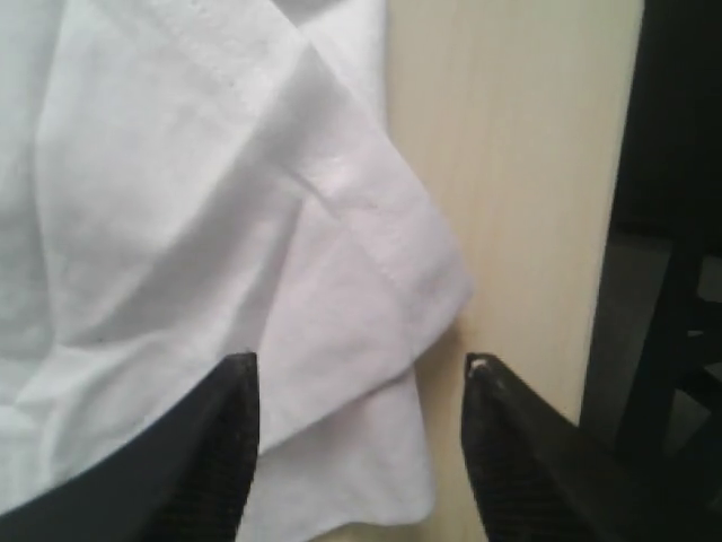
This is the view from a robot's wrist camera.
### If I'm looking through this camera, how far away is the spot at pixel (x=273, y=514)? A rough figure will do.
That's 17 centimeters.

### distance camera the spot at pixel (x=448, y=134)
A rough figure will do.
15 centimeters or so.

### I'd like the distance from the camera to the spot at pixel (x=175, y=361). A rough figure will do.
16 centimeters.

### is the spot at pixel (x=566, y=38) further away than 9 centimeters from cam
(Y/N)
Y

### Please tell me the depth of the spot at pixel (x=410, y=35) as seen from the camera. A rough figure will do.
The spot at pixel (x=410, y=35) sits about 15 centimeters away.

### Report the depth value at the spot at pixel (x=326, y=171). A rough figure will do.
The camera is 15 centimeters from the spot at pixel (x=326, y=171).

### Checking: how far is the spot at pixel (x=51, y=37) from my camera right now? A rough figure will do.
Maybe 15 centimeters.

